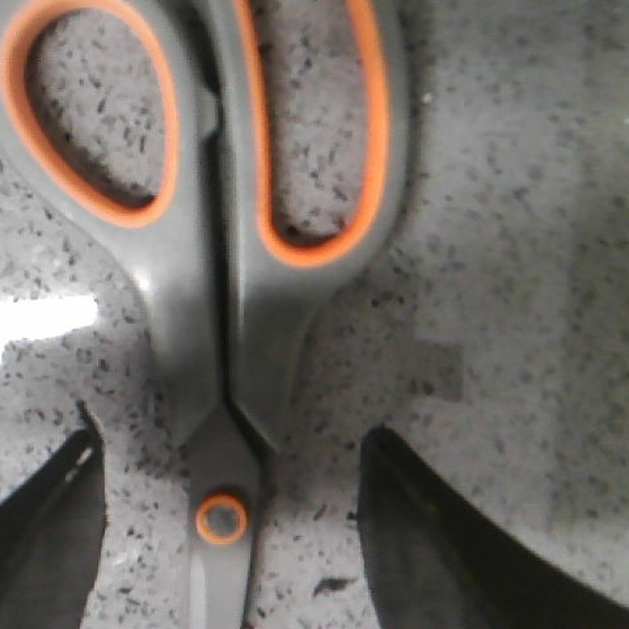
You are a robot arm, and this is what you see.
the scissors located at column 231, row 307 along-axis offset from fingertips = 1.9 cm
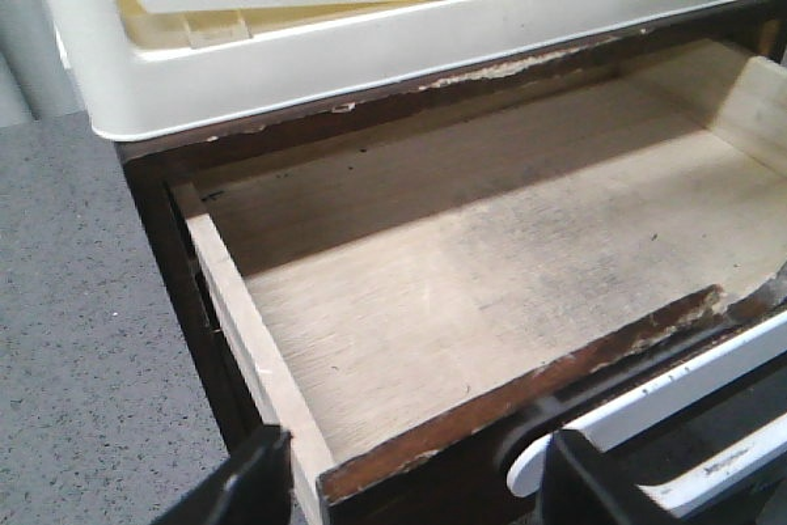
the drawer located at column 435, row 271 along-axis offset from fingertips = 19.4 cm
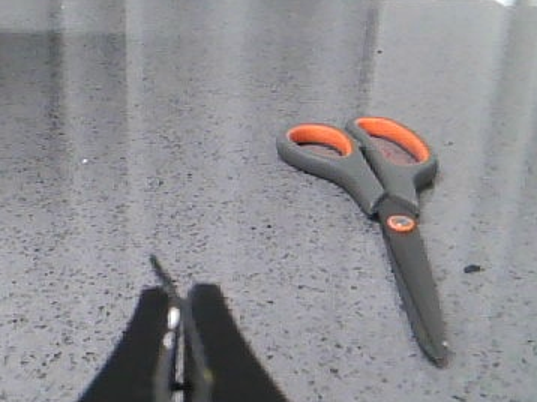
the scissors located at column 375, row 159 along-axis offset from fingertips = 24.3 cm
